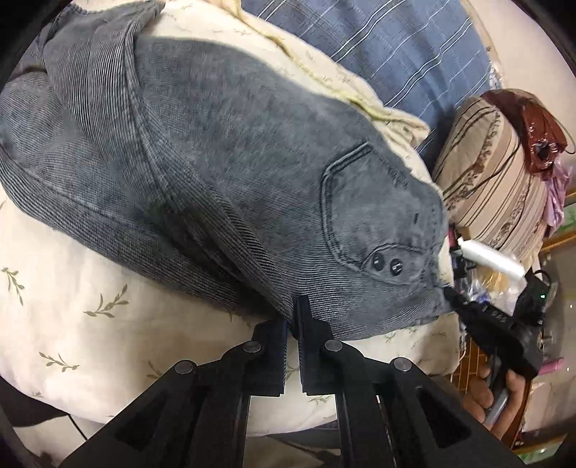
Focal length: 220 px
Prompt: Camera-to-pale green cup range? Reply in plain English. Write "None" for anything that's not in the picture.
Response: None

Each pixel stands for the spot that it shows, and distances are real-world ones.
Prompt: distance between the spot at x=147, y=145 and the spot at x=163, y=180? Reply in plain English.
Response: It's about 1.9 centimeters.

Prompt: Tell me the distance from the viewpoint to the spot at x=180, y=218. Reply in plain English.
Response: The depth is 8.6 centimeters.

